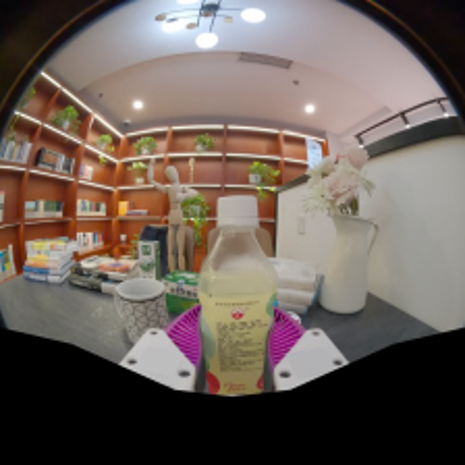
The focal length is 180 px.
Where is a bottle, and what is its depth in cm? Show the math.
Pixel: (237, 285)
Opposite edges: (200, 294), (275, 294)
Apparent size = 275 - 200 = 75 px
Real size ≈ 5.1 cm
Distance from the camera = focal length × real size / apparent size = 180 × 5.1 / 75 = 12.2 cm
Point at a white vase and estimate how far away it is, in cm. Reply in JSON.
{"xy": [345, 287], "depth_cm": 31.2}
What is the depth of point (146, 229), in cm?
105.1
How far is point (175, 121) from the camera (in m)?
2.204
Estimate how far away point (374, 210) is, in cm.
39.4
